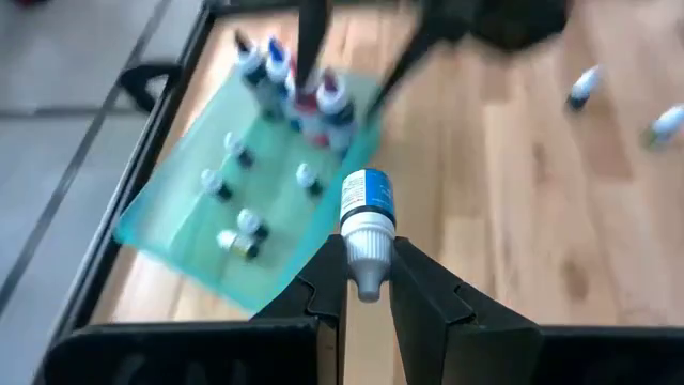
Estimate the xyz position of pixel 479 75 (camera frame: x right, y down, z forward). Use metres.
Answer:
(0.170, -0.151, 0.433)

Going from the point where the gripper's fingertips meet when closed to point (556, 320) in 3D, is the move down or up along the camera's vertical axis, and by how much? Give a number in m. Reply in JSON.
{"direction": "down", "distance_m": 0.084}

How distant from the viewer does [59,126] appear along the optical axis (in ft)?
6.29

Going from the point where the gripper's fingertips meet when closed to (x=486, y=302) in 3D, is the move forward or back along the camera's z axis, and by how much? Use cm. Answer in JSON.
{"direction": "back", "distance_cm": 4.3}

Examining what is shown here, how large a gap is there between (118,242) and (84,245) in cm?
137.9

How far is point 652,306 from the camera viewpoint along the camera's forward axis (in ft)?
0.91

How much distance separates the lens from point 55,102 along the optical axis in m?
2.04

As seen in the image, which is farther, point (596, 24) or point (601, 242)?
point (596, 24)

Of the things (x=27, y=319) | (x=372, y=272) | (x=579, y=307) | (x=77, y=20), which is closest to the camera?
(x=372, y=272)

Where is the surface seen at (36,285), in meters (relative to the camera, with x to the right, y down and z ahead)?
(-1.276, 0.370, 1.421)

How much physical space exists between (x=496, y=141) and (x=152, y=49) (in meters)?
2.37

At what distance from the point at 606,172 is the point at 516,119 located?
0.341ft

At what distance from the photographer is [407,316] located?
0.08 meters

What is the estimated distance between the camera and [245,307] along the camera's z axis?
1.105 feet

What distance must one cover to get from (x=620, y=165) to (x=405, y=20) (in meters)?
0.34

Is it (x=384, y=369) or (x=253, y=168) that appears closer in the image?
(x=384, y=369)

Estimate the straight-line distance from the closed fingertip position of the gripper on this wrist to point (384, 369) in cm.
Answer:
22.1

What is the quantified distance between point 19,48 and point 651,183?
347.5 cm

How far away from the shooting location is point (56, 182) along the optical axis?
66.78 inches

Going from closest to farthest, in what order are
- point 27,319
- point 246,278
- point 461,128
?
point 246,278
point 461,128
point 27,319

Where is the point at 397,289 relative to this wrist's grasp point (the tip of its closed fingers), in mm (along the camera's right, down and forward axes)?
(4, 6, -19)

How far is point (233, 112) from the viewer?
0.43 m

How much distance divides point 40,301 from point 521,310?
1785mm

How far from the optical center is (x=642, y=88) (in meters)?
0.38

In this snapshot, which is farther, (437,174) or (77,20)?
(77,20)

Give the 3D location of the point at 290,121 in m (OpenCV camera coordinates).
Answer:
(-0.068, -0.093, 0.434)

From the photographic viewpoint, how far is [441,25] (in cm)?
18.2
